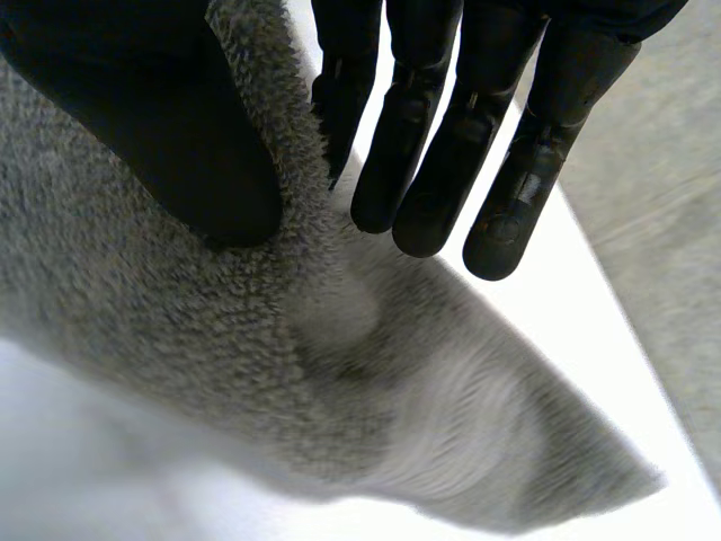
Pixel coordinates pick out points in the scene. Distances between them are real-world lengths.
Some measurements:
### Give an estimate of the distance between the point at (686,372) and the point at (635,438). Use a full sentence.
Measured point to point, the point at (686,372) and the point at (635,438) are 0.18 m apart.

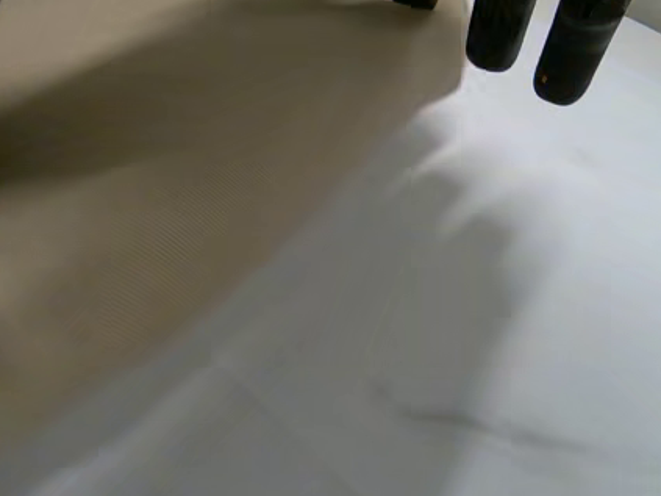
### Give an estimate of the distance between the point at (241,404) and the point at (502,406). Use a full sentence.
Measured point to point, the point at (241,404) and the point at (502,406) are 0.06 m apart.

